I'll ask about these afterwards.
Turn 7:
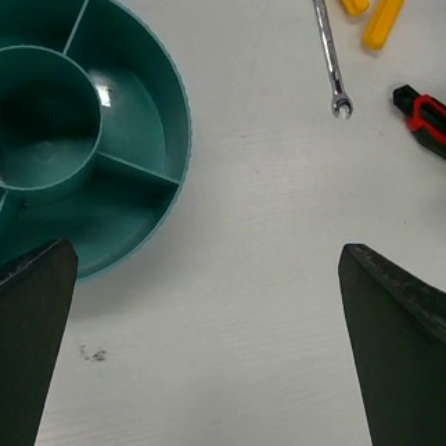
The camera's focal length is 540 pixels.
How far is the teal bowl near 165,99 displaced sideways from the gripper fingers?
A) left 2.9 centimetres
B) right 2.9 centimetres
A
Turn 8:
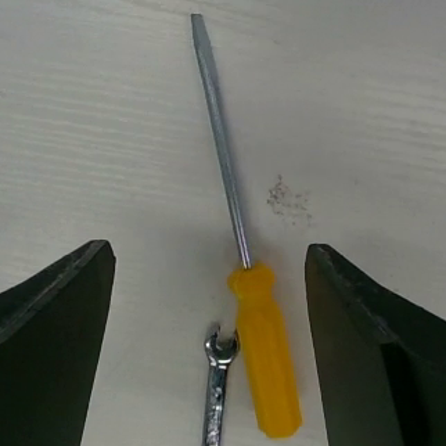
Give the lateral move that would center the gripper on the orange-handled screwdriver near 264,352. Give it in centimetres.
Right 1.9 centimetres
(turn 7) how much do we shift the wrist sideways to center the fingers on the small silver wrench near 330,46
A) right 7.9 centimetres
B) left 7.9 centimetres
A
